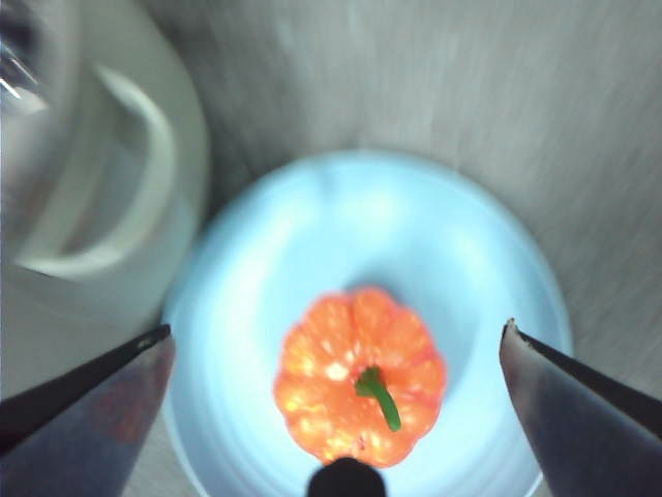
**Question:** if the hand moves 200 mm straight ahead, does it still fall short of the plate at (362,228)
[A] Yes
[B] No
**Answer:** B

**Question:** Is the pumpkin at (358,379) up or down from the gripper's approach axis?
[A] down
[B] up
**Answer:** A

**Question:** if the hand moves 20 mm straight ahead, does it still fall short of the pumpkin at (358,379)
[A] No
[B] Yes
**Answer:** B

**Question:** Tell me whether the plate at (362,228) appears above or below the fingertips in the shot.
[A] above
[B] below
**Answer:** A

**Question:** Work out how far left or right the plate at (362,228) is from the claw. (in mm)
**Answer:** Right by 14 mm

